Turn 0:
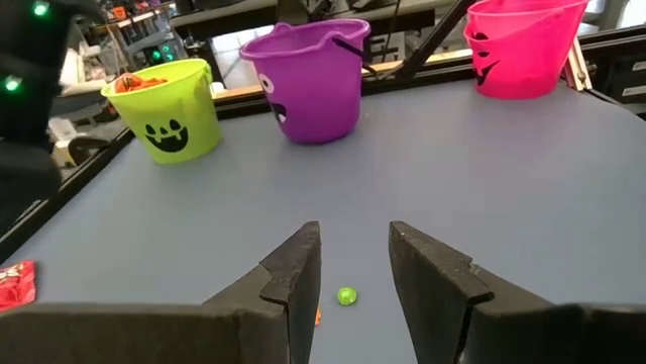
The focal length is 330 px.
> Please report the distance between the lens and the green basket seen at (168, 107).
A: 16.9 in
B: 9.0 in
A: 16.9 in
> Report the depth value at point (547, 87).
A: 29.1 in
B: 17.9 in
B: 17.9 in
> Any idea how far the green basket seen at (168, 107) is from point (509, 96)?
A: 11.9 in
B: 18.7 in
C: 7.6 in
B: 18.7 in
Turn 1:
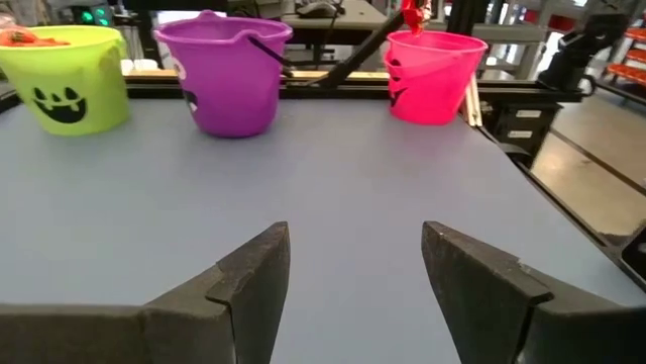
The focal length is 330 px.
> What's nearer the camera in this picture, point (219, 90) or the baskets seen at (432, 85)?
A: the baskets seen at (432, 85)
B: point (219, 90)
B: point (219, 90)
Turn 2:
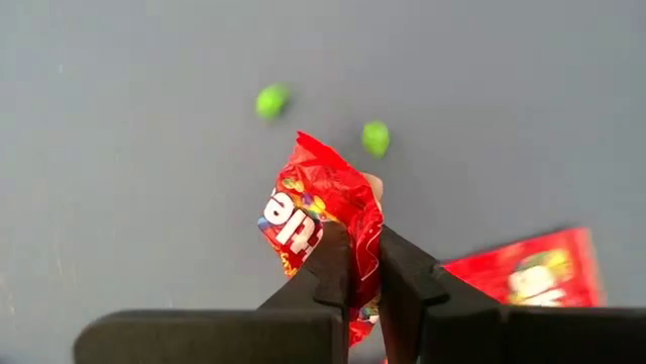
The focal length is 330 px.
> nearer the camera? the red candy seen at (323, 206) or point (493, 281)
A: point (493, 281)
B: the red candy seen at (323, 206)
B: the red candy seen at (323, 206)
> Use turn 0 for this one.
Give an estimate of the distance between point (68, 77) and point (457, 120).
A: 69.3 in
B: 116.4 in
B: 116.4 in
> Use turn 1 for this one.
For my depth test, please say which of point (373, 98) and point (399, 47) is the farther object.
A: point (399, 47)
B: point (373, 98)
B: point (373, 98)
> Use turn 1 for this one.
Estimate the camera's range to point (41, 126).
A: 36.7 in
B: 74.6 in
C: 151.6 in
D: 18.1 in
D: 18.1 in
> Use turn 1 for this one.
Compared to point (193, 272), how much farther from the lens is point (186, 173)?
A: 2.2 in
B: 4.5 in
B: 4.5 in
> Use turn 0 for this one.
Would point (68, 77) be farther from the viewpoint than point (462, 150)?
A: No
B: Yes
B: Yes
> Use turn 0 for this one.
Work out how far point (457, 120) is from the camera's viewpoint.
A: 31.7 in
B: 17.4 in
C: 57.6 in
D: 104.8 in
B: 17.4 in
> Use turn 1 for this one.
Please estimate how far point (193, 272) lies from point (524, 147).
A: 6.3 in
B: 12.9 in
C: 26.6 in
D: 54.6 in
C: 26.6 in
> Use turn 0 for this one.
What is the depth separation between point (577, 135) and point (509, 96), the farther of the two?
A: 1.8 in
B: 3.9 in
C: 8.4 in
B: 3.9 in
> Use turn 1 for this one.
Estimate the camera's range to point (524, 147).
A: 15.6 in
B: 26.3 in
B: 26.3 in
